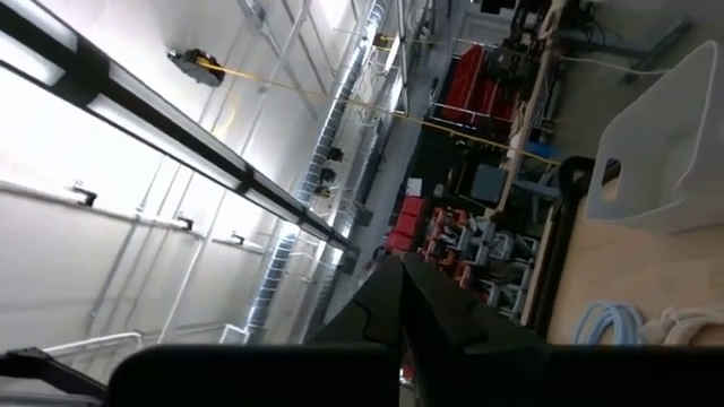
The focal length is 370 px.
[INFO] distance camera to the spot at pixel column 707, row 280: 0.35 metres
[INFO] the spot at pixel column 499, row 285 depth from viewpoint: 2.27 metres
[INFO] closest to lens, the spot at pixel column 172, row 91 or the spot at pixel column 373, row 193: The spot at pixel column 172, row 91
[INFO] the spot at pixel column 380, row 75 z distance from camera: 4.90 metres
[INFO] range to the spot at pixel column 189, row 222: 2.87 metres
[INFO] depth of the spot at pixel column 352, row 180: 4.80 metres
